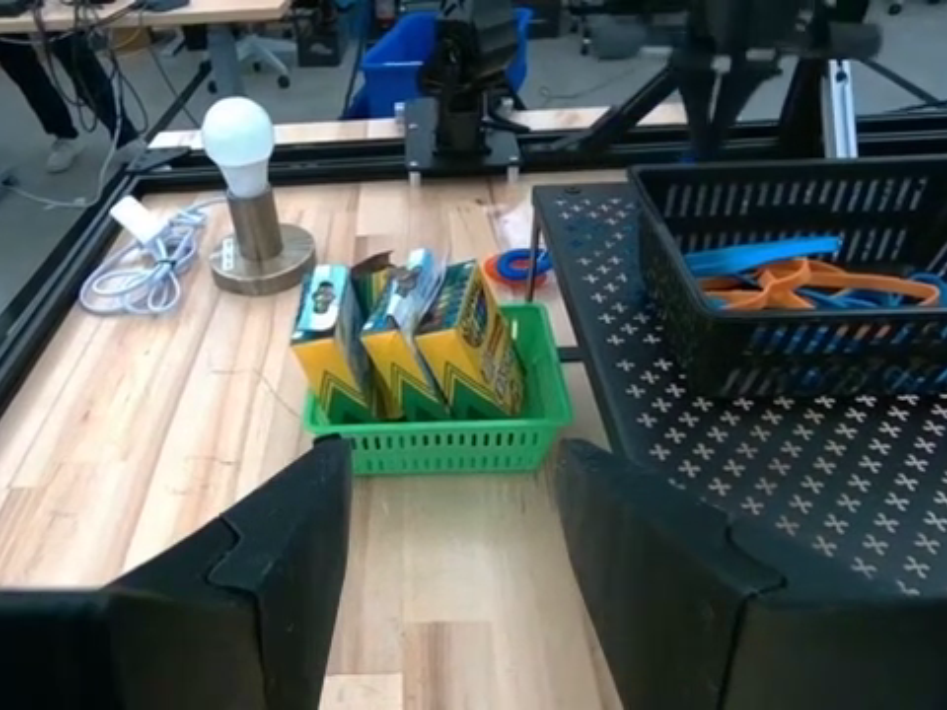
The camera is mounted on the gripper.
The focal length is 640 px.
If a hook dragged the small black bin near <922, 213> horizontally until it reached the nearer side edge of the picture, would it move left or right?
right
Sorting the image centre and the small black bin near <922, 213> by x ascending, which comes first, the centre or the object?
the centre
